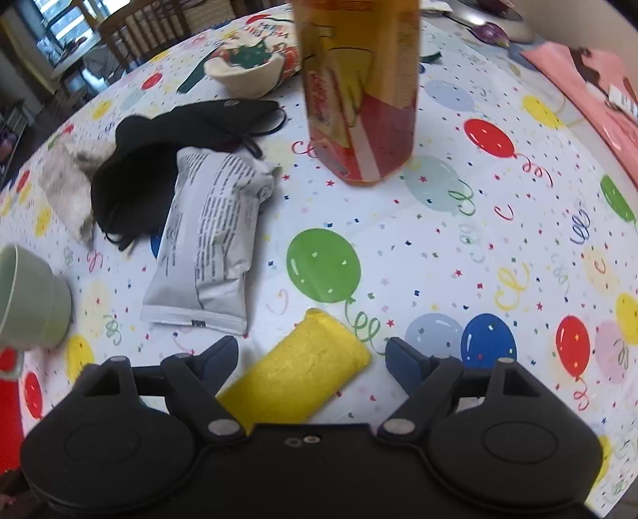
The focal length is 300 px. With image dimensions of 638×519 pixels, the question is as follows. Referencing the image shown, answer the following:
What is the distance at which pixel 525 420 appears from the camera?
0.163 ft

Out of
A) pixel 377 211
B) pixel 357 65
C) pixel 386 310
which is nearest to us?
pixel 357 65

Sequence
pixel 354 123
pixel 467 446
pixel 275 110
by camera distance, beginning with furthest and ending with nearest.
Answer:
1. pixel 275 110
2. pixel 354 123
3. pixel 467 446

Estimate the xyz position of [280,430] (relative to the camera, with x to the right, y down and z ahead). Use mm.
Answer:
(-7, 33, 57)

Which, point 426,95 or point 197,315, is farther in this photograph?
point 426,95

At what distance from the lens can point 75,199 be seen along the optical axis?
22.0 cm

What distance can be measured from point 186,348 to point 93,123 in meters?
0.397

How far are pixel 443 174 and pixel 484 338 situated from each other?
0.393ft

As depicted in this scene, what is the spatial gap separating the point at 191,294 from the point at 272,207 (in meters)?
0.084

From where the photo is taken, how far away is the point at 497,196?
185 mm

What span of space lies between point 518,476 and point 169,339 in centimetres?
20.0

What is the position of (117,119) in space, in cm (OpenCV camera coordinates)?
(-26.5, -21.0, 29.7)

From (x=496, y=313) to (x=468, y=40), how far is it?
37.2 cm

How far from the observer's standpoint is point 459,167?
0.646 feet

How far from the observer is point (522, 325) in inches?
6.01

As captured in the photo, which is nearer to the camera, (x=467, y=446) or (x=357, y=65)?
(x=467, y=446)

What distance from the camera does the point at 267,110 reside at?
22.4cm

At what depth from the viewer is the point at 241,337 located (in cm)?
17.6

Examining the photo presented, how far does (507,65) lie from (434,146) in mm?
223

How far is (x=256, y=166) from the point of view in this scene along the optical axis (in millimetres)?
193

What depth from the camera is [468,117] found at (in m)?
0.215

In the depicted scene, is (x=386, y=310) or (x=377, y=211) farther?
(x=377, y=211)

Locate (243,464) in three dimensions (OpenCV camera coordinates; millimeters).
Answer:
(-13, 35, 46)
